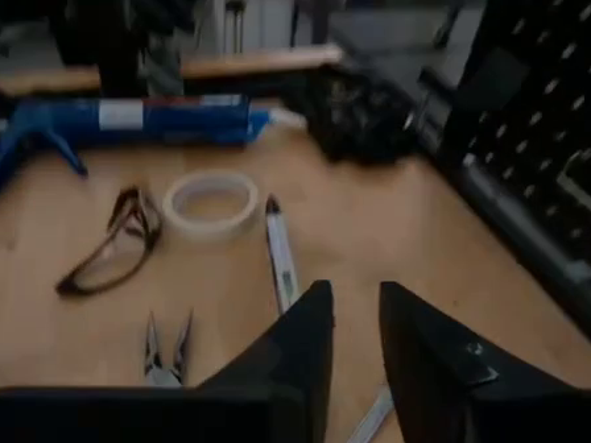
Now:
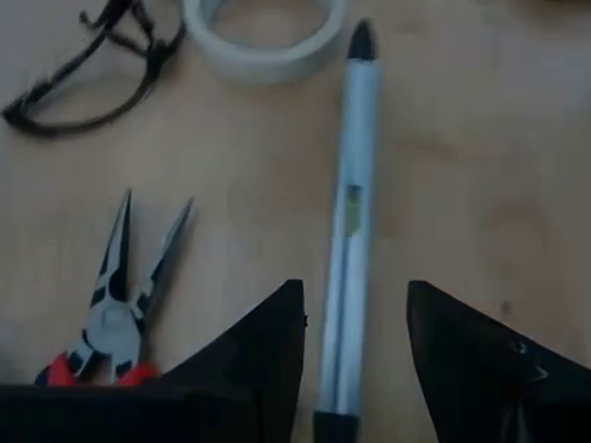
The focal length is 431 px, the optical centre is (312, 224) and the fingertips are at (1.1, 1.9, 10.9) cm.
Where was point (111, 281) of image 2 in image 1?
[154, 358]
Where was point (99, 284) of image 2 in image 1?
[147, 362]
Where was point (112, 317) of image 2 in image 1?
[160, 377]
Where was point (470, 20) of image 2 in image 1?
[328, 190]
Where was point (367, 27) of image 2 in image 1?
[272, 197]
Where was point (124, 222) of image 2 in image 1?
[153, 327]
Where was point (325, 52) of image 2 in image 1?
[251, 218]
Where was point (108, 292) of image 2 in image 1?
[154, 364]
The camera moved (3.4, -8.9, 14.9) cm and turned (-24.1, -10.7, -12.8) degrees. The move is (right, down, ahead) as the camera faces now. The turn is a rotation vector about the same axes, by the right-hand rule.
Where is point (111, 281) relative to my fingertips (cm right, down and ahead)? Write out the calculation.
Match in image 1: (154, 358)
Lens distortion: small
With the camera's turn undone = (154, 358) rotated by (24.1, 10.7, 12.8) degrees = (239, 145)
Parallax in y = 145 - 281 = -136 px
Pixels from centre = 145 - 224 = -79 px
Depth = (focal length * move down - pixels from centre * move ahead) / parallax = (431 * (-8.9) - (-79) * 14.9) / (-136) = (-3835.9 - (-1177.1)) / (-136) = -2658.8 / (-136) = 19.6 cm
Right of the camera = (x - centre x) * depth / focal length = (111 - 312) * 19.6 / 431 = -9.1 cm
Down from the camera = (y - centre y) * depth / focal length = (281 - 224) * 19.6 / 431 = 2.6 cm
Offset = (right, down, depth) - fingertips = (-9.1, 2.6, 19.6) - (1.1, 1.9, 10.9) = (-10.2, 0.7, 8.7) cm
Is that point where the fingertips would close? no
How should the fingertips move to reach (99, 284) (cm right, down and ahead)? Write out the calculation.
Match in image 1: (147, 362)
Lens distortion: small
With the camera's turn undone = (147, 362) rotated by (24.1, 10.7, 12.8) degrees = (233, 147)
Parallax in y = 147 - 284 = -137 px
Pixels from centre = 147 - 224 = -77 px
Depth = (focal length * move down - pixels from centre * move ahead) / parallax = (431 * (-8.9) - (-77) * 14.9) / (-137) = (-3835.9 - (-1147.3)) / (-137) = -2688.6 / (-137) = 19.6 cm
Right of the camera = (x - centre x) * depth / focal length = (99 - 312) * 19.6 / 431 = -9.7 cm
Down from the camera = (y - centre y) * depth / focal length = (284 - 224) * 19.6 / 431 = 2.7 cm
Offset = (right, down, depth) - fingertips = (-9.7, 2.7, 19.6) - (1.1, 1.9, 10.9) = (-10.8, 0.8, 8.7) cm
Is that point where the fingertips would close? no
